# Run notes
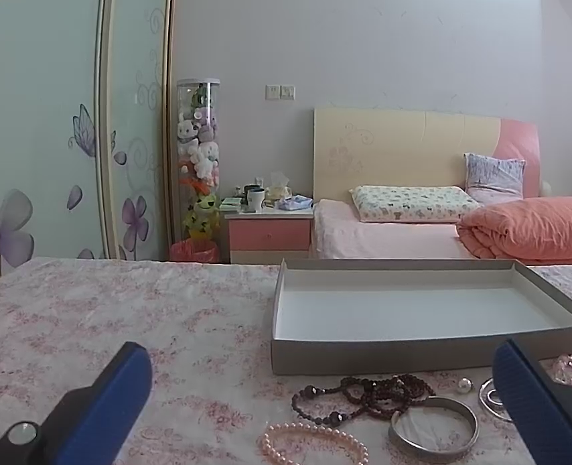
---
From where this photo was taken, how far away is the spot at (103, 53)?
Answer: about 1.44 m
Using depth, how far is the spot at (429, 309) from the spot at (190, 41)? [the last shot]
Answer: about 2.30 m
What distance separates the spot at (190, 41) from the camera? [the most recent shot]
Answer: about 2.23 m
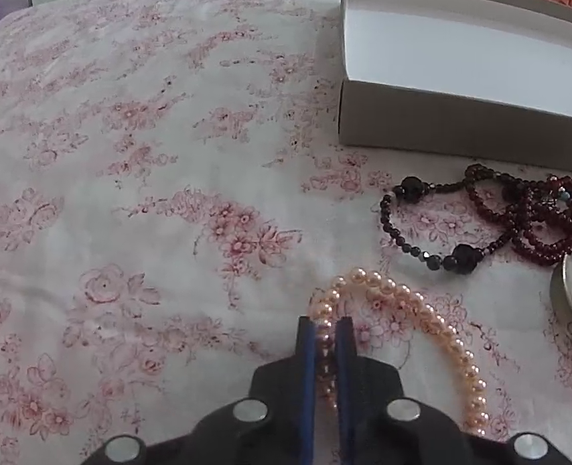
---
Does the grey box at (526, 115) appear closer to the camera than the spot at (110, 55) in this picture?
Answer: yep
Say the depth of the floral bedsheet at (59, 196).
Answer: about 0.17 m
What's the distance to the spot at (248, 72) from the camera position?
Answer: about 0.23 m
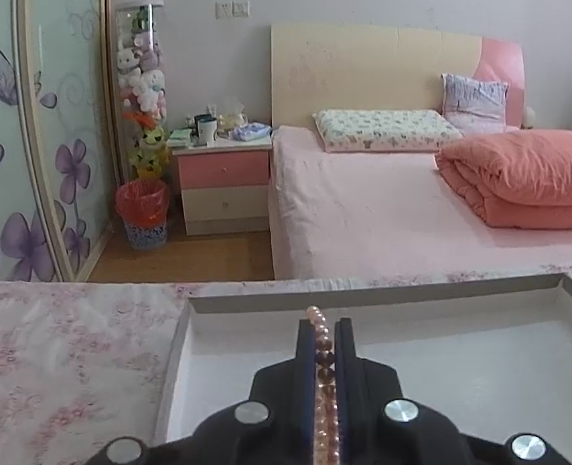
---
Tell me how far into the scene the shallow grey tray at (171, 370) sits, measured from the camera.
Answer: about 0.24 m
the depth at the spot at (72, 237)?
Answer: about 1.57 m
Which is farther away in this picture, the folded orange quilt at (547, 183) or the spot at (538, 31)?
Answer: the spot at (538, 31)
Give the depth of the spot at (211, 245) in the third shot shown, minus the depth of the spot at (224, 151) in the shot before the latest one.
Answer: 1.74 m
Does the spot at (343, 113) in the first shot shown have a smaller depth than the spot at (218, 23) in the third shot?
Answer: nope
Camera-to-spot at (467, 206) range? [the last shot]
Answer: about 1.25 m
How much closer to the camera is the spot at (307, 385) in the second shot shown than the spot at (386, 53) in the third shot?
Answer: 1.87 m
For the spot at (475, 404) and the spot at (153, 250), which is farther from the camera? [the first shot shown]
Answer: the spot at (153, 250)
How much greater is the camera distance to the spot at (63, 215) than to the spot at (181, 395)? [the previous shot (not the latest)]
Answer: about 0.05 m
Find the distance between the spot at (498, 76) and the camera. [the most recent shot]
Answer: about 2.00 m
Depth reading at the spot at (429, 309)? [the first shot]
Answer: about 0.44 m
